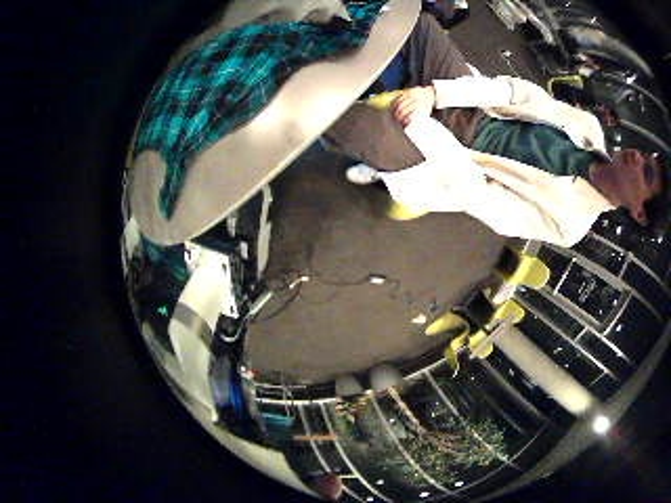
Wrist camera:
Estimate how far from the lens the spot at pixel x=401, y=283 is. Answer in meters. Round it.

1.43

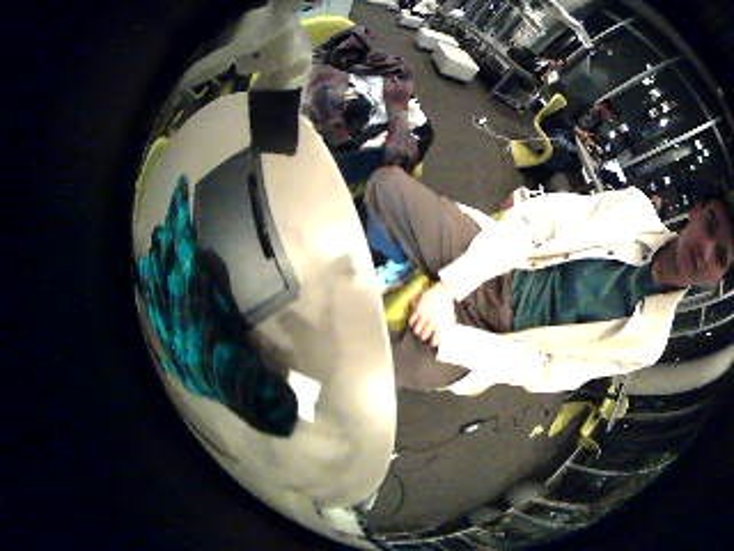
Estimate how far from the lens the spot at pixel x=411, y=382 is. Answer in meters. Round it.

0.36

